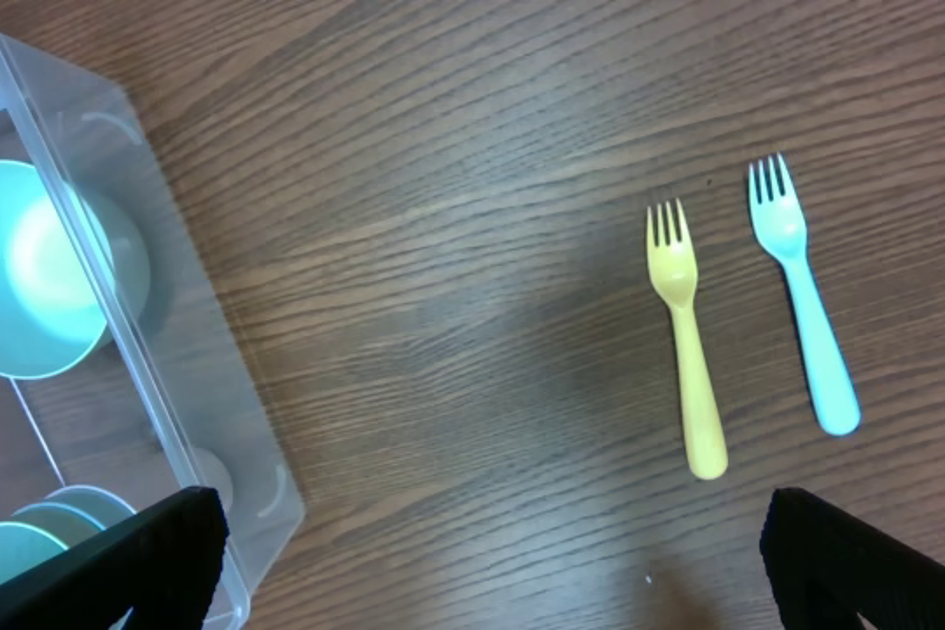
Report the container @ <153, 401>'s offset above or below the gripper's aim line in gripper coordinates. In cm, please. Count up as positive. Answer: -7
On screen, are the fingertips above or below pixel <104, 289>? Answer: Below.
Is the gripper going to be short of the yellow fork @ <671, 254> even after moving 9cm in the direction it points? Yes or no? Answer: Yes.
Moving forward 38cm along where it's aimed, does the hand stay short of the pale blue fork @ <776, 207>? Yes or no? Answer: No.
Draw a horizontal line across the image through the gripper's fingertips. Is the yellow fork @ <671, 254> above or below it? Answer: Above.
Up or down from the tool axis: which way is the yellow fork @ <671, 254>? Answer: down
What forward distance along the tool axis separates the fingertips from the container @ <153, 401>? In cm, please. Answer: 14
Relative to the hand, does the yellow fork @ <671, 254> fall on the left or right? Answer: right
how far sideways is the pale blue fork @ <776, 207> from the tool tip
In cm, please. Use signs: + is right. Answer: 15
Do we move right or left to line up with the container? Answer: left
